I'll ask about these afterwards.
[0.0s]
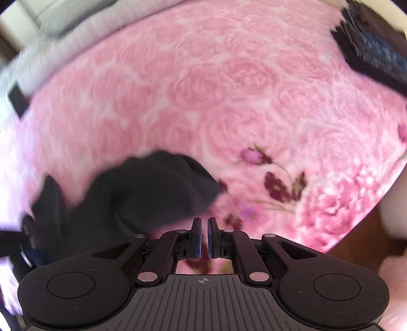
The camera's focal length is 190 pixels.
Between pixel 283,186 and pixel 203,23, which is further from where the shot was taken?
pixel 203,23
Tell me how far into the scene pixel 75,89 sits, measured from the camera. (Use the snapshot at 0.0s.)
roughly 46.1 cm
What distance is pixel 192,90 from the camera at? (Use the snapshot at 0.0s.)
roughly 35.1 cm
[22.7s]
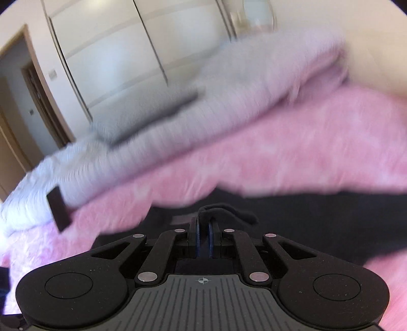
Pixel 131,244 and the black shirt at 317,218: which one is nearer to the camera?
pixel 131,244
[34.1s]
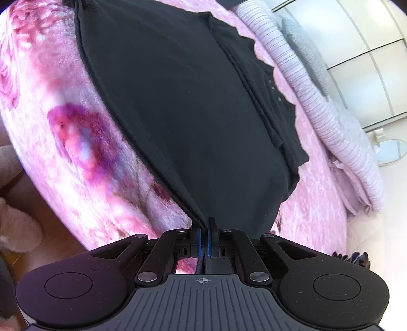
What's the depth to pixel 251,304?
roughly 4.4 cm
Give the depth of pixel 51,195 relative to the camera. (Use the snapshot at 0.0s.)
roughly 33.3 cm
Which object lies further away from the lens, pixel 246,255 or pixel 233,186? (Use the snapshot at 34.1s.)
pixel 233,186
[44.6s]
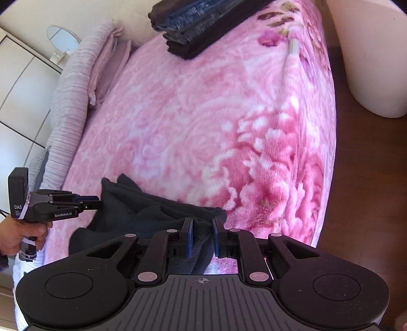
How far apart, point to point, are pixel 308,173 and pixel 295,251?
roughly 21.2 cm
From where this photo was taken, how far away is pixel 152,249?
roughly 7.4 cm
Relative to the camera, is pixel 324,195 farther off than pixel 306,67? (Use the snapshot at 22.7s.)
no
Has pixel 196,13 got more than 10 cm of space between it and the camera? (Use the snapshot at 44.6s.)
yes
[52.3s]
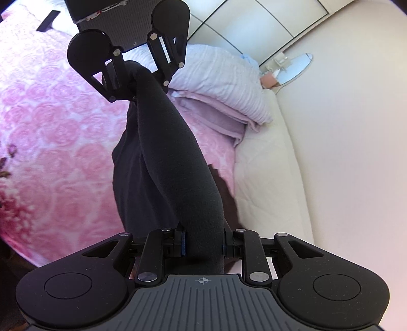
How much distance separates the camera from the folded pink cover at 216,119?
roughly 105.1 cm
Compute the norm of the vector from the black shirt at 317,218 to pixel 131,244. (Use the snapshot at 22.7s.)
roughly 28.0 cm
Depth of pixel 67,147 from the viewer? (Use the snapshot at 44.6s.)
roughly 65.8 cm
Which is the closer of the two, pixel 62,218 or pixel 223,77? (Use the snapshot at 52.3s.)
pixel 62,218
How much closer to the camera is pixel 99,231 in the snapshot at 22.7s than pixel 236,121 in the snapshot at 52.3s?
64.7 cm
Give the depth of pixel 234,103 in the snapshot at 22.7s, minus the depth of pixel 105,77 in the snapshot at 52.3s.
37.8 cm
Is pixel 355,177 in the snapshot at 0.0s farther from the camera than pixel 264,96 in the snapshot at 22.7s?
no
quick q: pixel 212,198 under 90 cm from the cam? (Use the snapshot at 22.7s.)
yes
